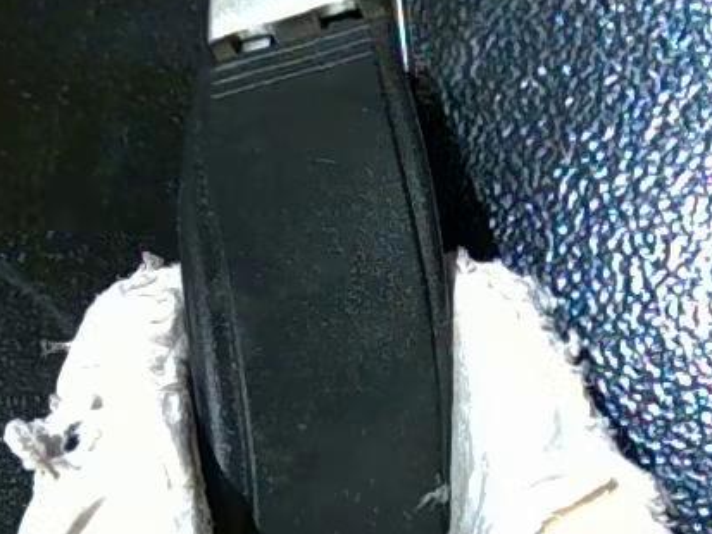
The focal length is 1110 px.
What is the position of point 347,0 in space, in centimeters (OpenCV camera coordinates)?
(-0.2, -3.0, 13.1)

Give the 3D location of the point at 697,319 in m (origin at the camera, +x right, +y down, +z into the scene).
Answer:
(0.037, 0.006, 0.127)

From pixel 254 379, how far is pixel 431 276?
20 millimetres

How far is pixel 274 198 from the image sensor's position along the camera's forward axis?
0.116 m

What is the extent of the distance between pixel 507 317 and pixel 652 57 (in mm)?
50

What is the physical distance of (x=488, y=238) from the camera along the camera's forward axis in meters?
0.134

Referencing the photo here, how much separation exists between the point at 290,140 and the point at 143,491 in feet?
0.153

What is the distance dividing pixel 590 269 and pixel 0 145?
0.083m

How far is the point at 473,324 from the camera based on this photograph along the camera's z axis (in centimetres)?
10.2

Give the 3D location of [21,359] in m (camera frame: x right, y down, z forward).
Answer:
(-0.045, 0.012, 0.145)

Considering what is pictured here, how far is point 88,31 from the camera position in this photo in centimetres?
15.7

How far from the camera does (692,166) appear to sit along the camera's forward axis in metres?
0.132

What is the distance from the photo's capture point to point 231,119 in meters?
0.122

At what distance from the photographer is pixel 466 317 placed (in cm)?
10.3

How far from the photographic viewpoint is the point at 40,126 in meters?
0.155

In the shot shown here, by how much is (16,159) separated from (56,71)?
0.045ft

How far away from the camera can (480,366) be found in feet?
0.320
